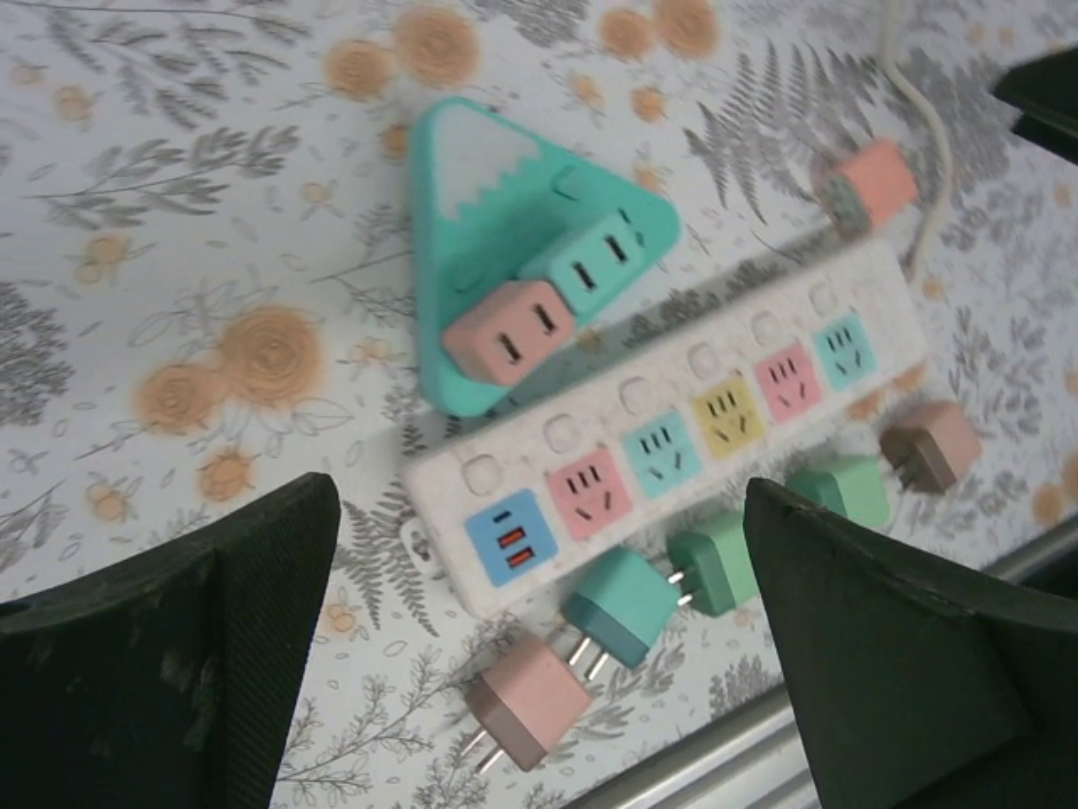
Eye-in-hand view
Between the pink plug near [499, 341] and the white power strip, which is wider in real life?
white power strip
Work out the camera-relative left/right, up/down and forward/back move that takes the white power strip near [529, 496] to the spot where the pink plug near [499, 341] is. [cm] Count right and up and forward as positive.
[-1.1, 6.5, -5.1]
